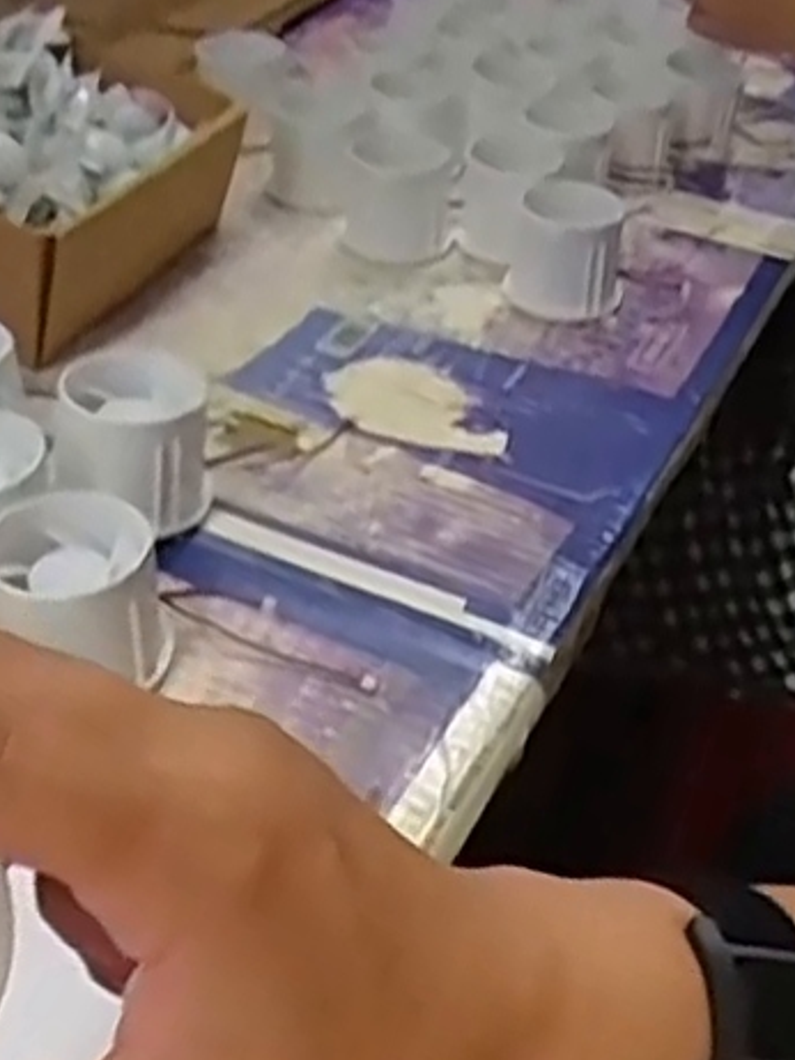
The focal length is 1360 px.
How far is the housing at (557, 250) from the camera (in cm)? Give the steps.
Edges: (564, 178), (564, 322)
Physical size ≈ 7.0 cm
Size in the image = 322 − 178 = 144 px
Distance = focal length × physical size ÷ size in the image = 1360 × 7.0 ÷ 144 = 66.1 cm
